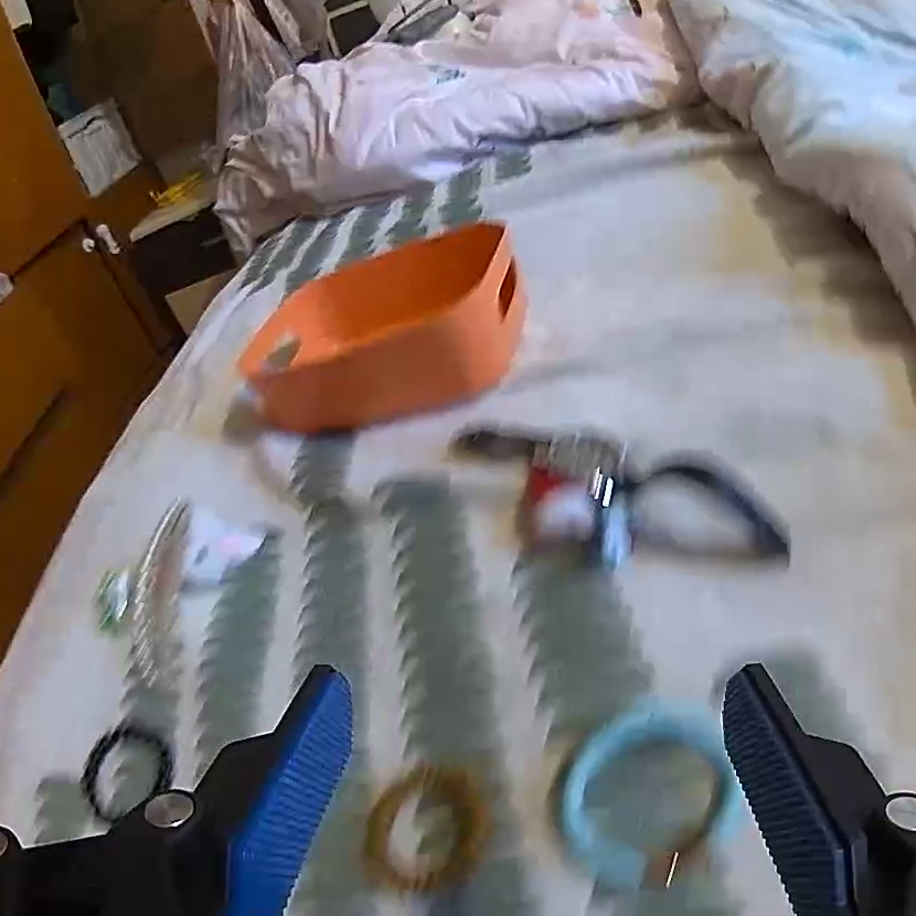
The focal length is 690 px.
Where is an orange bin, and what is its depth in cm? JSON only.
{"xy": [408, 330], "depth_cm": 38.2}
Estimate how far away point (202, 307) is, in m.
1.496
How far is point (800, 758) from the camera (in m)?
0.084
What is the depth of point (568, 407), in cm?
39.8
